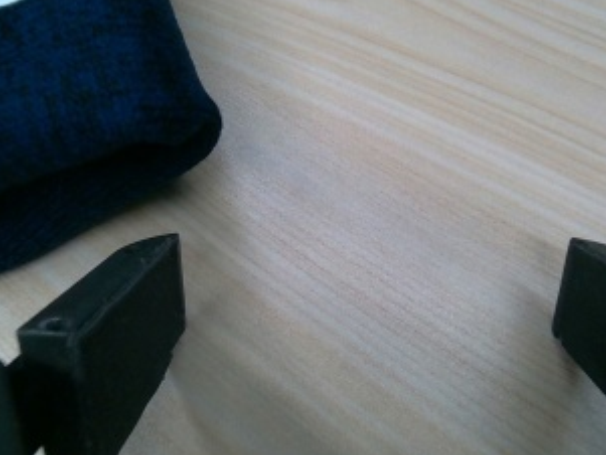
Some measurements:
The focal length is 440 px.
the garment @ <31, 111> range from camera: 110 millimetres
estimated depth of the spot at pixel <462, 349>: 98 millimetres
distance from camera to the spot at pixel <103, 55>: 117 millimetres
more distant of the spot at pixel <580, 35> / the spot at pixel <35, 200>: the spot at pixel <580, 35>
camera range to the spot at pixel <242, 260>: 111 millimetres
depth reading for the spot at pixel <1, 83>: 117 millimetres
